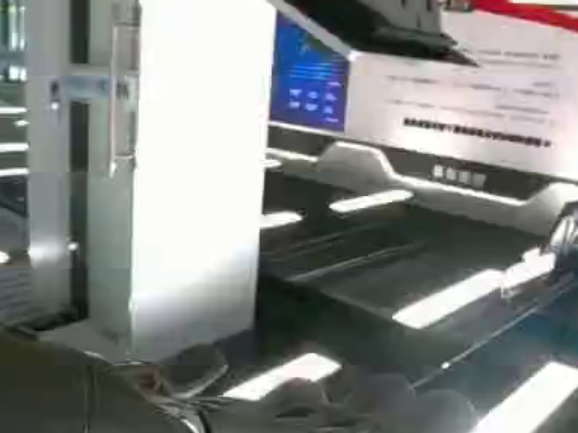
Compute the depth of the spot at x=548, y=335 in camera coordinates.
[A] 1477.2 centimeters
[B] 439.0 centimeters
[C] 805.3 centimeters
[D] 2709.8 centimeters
B
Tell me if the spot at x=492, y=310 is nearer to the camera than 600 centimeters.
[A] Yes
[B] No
A
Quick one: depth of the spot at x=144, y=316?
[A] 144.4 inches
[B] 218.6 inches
A
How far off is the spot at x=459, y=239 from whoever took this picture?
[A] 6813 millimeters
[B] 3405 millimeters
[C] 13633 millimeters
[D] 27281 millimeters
A
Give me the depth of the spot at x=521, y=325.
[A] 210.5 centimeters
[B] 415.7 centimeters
B
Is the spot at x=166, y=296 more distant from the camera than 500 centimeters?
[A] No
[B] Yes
A
